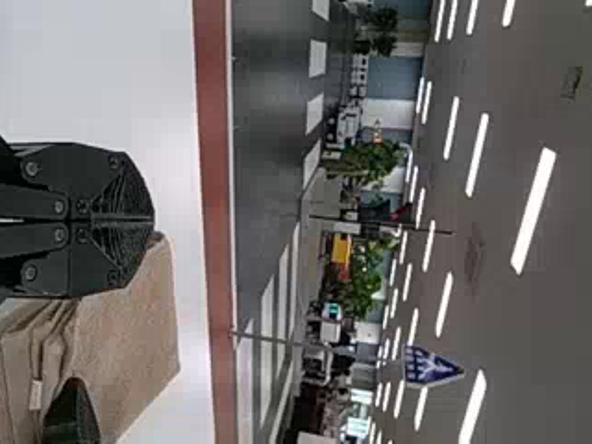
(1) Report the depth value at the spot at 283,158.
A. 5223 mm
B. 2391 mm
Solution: A.
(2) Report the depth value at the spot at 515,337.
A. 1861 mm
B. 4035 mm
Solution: B.
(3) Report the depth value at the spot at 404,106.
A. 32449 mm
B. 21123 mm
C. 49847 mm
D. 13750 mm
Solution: D.
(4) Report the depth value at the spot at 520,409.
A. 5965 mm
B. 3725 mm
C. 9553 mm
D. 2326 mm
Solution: B.
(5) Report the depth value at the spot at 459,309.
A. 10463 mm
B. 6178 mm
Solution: B.
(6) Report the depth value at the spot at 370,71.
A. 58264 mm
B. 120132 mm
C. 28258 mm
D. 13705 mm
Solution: D.
